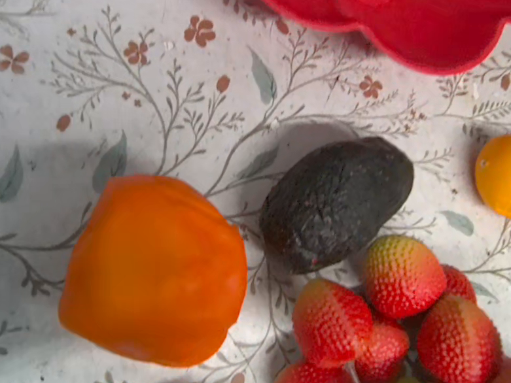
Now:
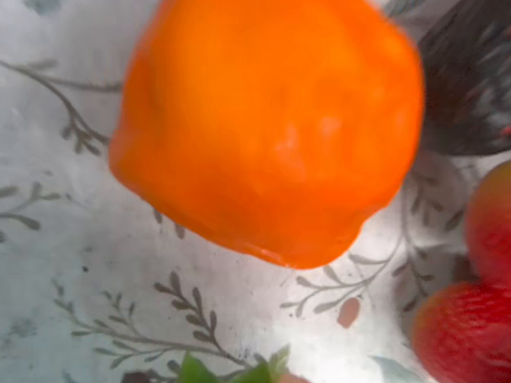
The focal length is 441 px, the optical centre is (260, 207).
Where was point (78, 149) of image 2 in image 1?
[33, 293]
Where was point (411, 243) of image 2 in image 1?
[277, 328]
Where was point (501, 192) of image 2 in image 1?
[306, 303]
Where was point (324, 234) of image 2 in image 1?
[198, 348]
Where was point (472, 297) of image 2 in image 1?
[302, 371]
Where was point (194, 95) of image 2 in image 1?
[109, 287]
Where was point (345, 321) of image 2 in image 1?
out of view
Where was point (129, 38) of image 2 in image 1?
[67, 211]
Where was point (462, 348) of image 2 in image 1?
out of view
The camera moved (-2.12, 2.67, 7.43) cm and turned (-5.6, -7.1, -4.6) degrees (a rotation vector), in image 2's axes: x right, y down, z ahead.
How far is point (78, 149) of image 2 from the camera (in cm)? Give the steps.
Match in image 1: (33, 293)
Lens distortion: small, but non-square pixels can throw off triangulation
Depth by eye ≈ 14.3 cm
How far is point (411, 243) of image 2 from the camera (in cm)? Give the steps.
Match in image 1: (277, 328)
Lens distortion: small, but non-square pixels can throw off triangulation
Depth by eye ≈ 16.1 cm
